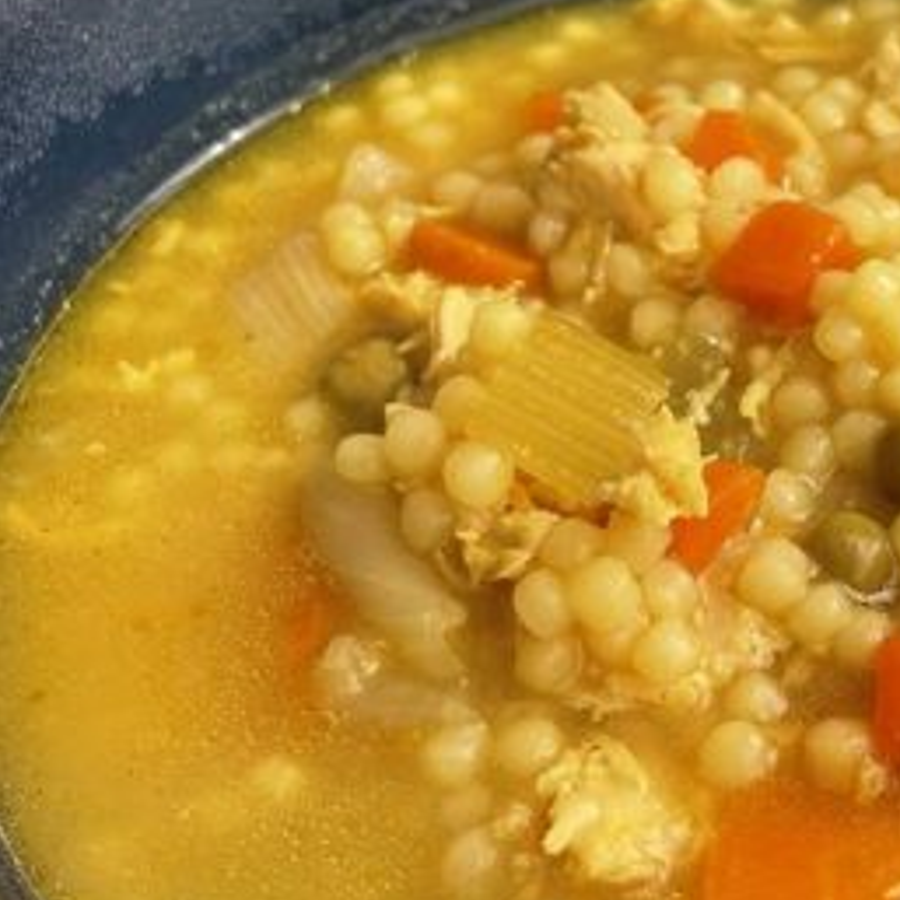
depth to the onion piece at (376, 562) (cm) ... 31
camera-nearest of the celery piece at (569, 411) and the shredded chicken piece at (730, 22) ... celery piece
the onion piece at (376, 562) distance from the shredded chicken piece at (730, 22) (cm) ... 7
